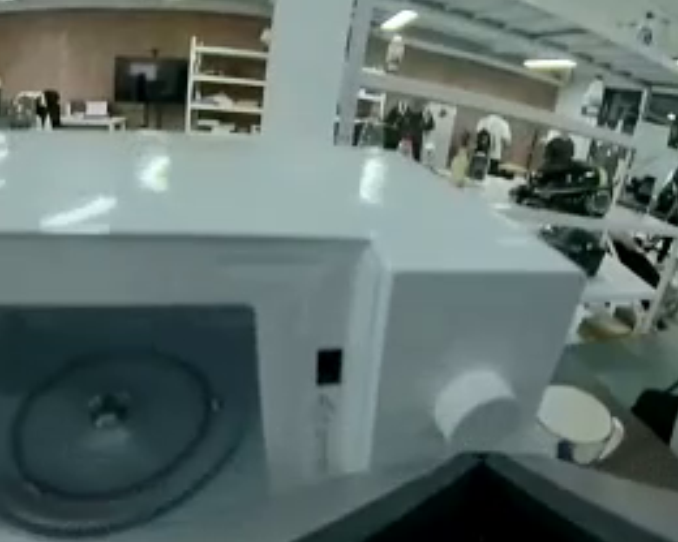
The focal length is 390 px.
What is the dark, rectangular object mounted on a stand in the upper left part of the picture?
A display screen
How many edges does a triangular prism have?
A triangular prism has nine edges.
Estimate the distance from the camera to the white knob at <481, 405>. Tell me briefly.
Looks like 0.146 m.
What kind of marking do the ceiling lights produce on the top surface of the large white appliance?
Bright, glossy reflections
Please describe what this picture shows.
The picture shows a close view of a white microwave oven in a large indoor workspace, with shelves, tables and various equipment in the background.
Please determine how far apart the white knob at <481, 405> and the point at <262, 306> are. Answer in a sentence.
It's about 0.097 m.
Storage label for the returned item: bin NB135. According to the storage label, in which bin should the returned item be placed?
Bin NB135
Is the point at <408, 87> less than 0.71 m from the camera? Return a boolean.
False
